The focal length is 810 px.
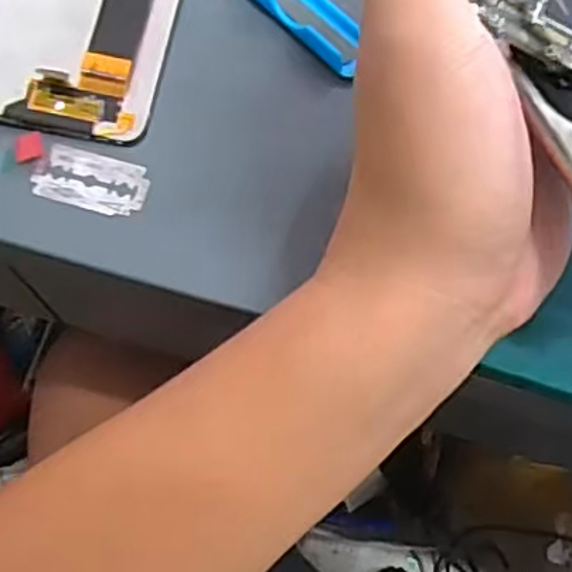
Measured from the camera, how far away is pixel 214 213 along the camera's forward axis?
0.30m

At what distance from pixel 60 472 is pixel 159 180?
4.32 inches

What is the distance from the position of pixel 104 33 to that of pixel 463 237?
0.18 meters

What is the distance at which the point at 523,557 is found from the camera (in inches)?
36.46

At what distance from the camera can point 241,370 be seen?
23.7cm

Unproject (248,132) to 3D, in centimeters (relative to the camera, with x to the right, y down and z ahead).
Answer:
(-1.4, -5.9, 31.2)

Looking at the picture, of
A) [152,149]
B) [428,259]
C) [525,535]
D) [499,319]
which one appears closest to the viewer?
[428,259]

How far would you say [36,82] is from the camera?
0.993ft

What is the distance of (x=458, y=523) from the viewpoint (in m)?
0.93

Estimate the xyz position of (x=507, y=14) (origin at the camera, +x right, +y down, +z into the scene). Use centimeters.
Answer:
(6.0, -7.3, 21.7)

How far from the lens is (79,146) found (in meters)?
0.30

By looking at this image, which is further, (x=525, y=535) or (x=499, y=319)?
(x=525, y=535)

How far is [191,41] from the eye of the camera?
1.041 feet

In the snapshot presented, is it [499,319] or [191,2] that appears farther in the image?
[191,2]

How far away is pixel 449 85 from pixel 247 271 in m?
0.12

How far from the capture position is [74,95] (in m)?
0.31

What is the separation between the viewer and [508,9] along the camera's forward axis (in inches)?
8.55

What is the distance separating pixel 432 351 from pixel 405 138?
0.06 m

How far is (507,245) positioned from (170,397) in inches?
4.32

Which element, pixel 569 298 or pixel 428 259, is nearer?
pixel 428 259

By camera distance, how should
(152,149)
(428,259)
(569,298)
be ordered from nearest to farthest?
(428,259), (569,298), (152,149)

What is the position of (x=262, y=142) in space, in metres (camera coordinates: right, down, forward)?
(-0.009, -0.055, 0.311)

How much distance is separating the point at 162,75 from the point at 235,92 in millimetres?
29
